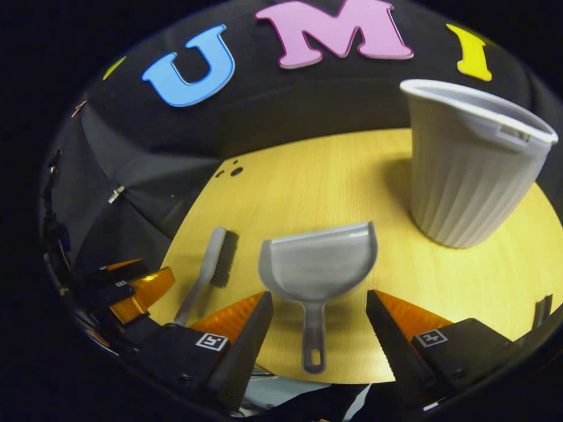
Which is the more faraway one, the spot at pixel column 230, row 218 or the spot at pixel column 191, row 147? Tell me briefly.
The spot at pixel column 191, row 147, it's more distant.

Is it the case that the spot at pixel column 258, row 289 lies farther from the camera than the spot at pixel column 404, row 253?
yep

distance from camera to the spot at pixel column 446, row 272? Tell me briefly.
Estimated at 190 mm.

What distance is the spot at pixel column 405, row 312 from the camera at? Tell me briefly.
86 mm.

I want to know how far the spot at pixel column 372, row 204 is from the camera. Tell me briefly.
Estimated at 345 mm.

What's the as-the-crow-flies distance from the spot at pixel column 405, row 312 to the spot at pixel column 230, row 218? Tell me briefly.
approx 465 mm

